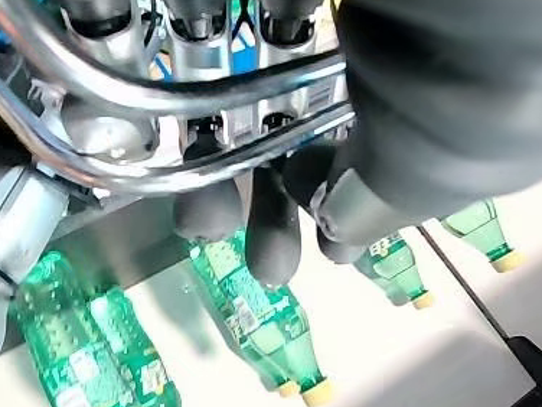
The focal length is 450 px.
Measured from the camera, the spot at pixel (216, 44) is 13.6 centimeters away.
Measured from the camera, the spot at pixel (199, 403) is 51.1 centimeters away.
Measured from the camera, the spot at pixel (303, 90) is 14.8 centimeters away.
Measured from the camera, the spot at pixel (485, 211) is 53.0 centimeters away.
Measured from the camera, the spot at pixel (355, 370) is 57.4 centimeters away.
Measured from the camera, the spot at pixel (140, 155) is 22.5 centimeters away.
